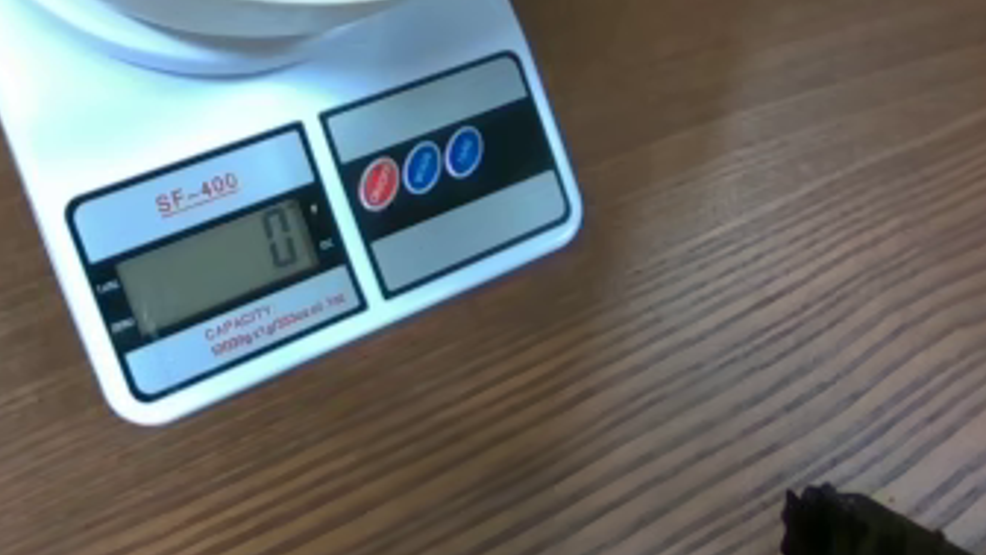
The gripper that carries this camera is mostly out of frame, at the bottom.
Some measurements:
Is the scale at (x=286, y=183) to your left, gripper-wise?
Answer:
Yes.
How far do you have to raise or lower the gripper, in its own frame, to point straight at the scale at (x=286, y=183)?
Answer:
The up/down offset of the scale at (x=286, y=183) from the tool axis, in the tool frame, is 4.0 cm down.
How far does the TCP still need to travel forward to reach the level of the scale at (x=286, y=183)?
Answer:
The approach depth from the fingertips to the scale at (x=286, y=183) is about 16.5 cm.
